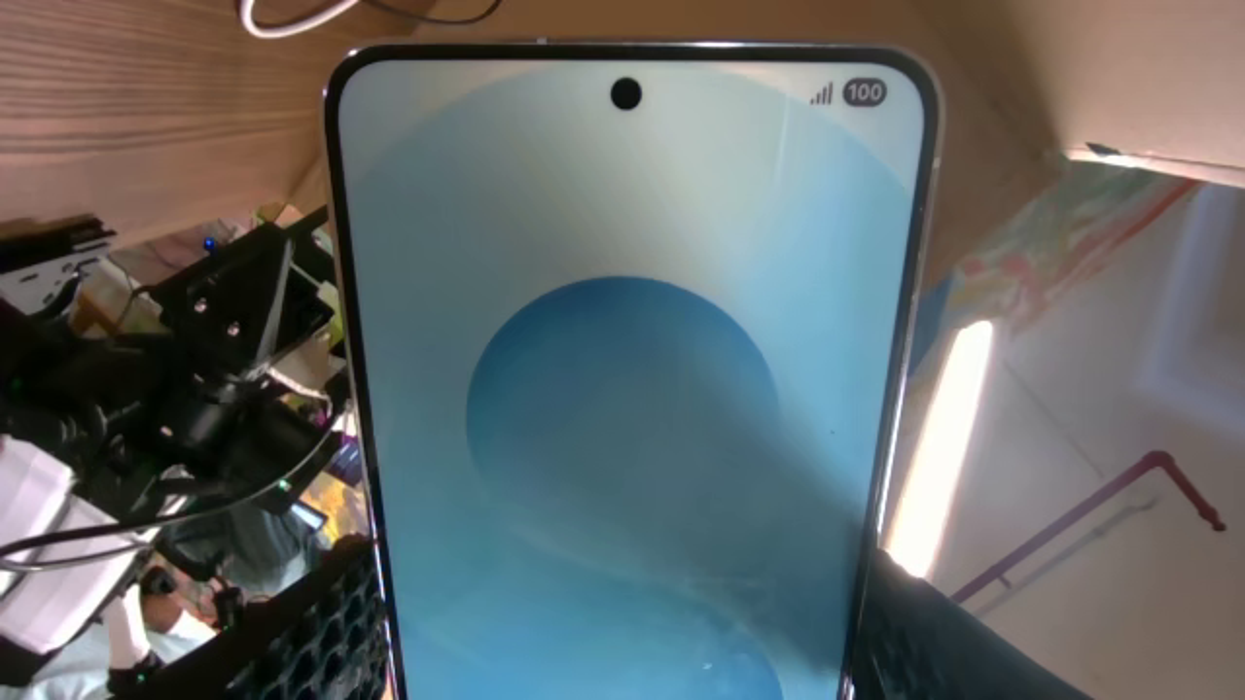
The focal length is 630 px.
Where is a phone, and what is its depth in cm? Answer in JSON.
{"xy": [629, 212], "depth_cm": 7.5}
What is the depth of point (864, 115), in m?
0.071
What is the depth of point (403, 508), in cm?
8.9
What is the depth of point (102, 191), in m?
0.519
